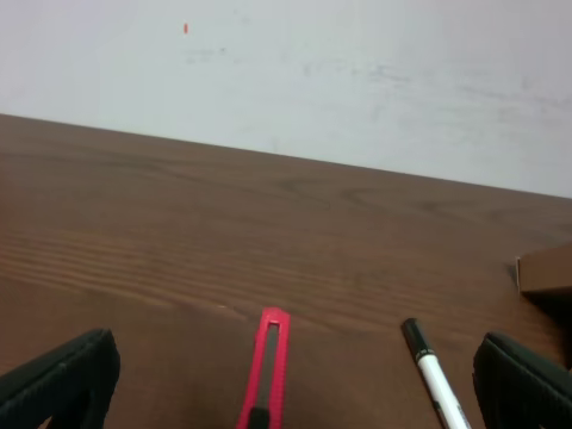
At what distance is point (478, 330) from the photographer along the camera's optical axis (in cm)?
34.0

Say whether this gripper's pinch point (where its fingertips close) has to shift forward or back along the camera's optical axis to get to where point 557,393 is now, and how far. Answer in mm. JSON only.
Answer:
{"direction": "back", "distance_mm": 28}

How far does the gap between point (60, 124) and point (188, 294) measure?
467 millimetres

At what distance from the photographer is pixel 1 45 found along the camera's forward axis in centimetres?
59.6

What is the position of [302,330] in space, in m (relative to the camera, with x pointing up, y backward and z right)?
(-0.096, -0.320, 0.013)

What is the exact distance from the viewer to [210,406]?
255 mm

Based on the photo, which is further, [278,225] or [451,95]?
[451,95]

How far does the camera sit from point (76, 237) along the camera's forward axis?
0.39 meters

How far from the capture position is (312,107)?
58.8 cm

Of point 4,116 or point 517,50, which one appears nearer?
point 517,50

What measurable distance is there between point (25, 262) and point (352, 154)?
454mm

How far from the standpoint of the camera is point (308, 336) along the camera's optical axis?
1.033 feet

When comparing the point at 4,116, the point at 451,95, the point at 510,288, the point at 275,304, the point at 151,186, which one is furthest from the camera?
the point at 4,116

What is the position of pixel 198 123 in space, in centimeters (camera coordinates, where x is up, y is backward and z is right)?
(14.5, -62.1, -13.9)

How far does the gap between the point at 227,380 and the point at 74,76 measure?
552 mm

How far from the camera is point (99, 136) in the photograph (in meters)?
0.62

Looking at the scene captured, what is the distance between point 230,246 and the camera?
1.343 ft

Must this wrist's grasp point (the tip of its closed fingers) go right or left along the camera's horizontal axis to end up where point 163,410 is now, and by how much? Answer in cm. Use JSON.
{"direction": "left", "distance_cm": 8.0}

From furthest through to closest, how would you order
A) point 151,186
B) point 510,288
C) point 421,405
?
1. point 151,186
2. point 510,288
3. point 421,405

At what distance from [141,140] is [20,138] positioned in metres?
0.17

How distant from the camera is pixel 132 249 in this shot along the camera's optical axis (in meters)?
0.39

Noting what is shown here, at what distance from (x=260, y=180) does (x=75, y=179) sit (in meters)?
0.24

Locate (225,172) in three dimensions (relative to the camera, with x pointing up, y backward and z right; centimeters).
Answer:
(6.0, -55.6, -8.6)

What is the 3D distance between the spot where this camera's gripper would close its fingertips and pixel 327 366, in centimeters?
21.6

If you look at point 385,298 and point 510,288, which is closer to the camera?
point 385,298

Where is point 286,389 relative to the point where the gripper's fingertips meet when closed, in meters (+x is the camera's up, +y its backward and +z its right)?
(-0.089, -0.177, 0.000)

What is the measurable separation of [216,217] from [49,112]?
400mm
